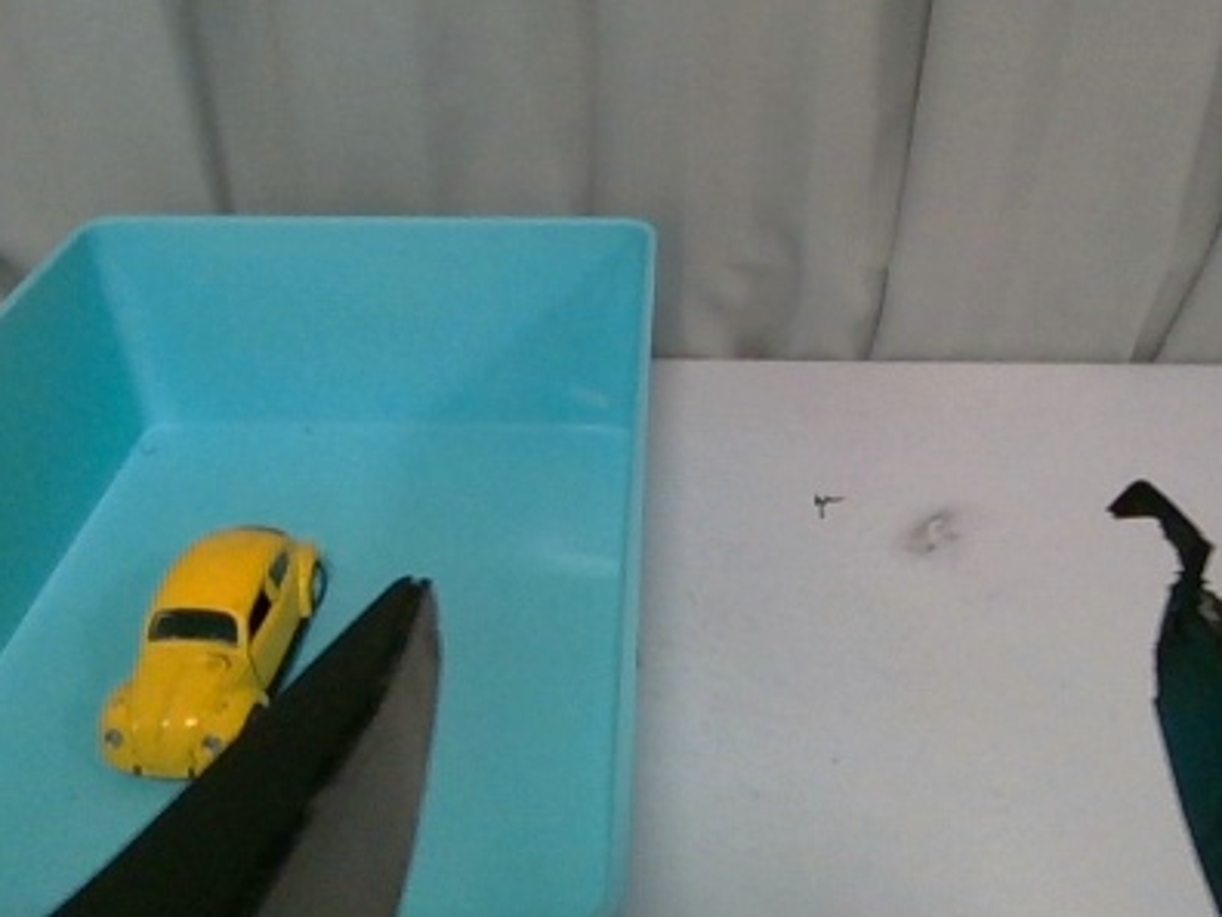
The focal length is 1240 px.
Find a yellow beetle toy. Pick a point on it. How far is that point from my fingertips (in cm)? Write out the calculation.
Where the fingertips would meet: at (767, 586), depth ~ 10.2 cm
Yellow beetle toy: at (211, 646), depth ~ 38.5 cm
Forward = object depth - fingertip depth = 38.5 - 10.2 = 28.3 cm
Right of the fingertips ~ -15.0 cm
Down from the fingertips ~ 7.9 cm
Total distance = sqrt(forward**2 + right**2 + down**2) = sqrt(28.3**2 + (-15.0)**2 + 7.9**2) = 33.0 cm
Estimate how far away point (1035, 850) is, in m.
0.381
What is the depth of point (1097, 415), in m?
0.579
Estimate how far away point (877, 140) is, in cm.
53.8
